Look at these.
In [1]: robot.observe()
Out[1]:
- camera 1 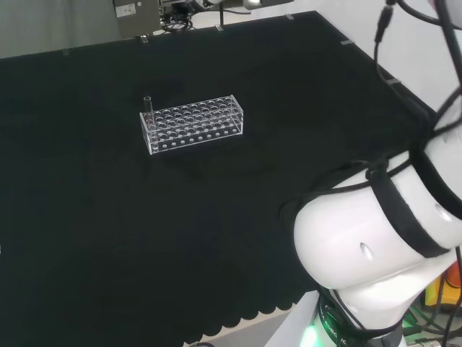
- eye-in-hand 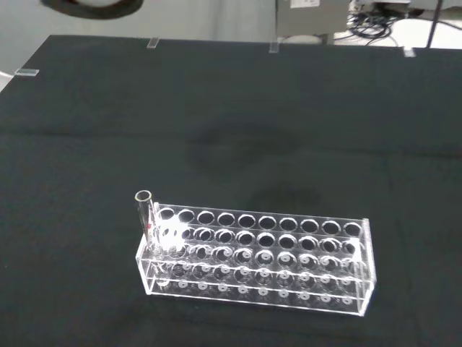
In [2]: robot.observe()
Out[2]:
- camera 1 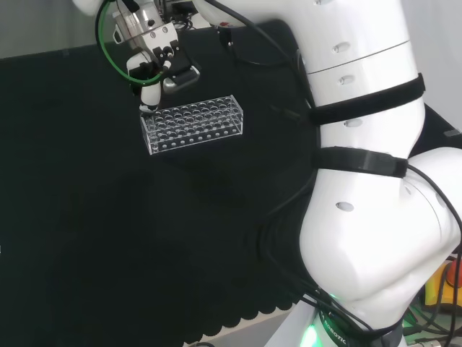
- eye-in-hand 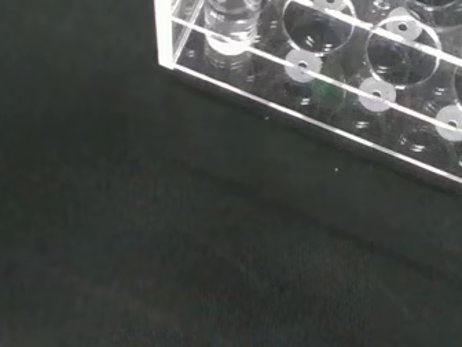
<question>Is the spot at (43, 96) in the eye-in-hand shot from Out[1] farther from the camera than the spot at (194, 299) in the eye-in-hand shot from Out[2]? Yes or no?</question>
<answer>Yes.</answer>
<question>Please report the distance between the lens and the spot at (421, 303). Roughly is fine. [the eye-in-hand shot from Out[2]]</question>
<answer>247mm.</answer>
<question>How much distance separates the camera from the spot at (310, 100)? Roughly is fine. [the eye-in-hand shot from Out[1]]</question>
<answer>794mm.</answer>
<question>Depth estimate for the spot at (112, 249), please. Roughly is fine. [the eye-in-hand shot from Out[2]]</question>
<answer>245mm.</answer>
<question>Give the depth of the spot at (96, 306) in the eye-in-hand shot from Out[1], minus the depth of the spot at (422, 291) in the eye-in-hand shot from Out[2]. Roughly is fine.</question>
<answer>269mm.</answer>
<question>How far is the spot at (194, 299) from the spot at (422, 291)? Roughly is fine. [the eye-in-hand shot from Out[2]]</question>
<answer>66mm.</answer>
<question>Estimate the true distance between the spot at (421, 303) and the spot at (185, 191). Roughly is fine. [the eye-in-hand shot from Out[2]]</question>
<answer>76mm.</answer>
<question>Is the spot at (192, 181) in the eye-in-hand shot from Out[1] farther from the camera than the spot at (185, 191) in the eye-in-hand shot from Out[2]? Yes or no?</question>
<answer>Yes.</answer>
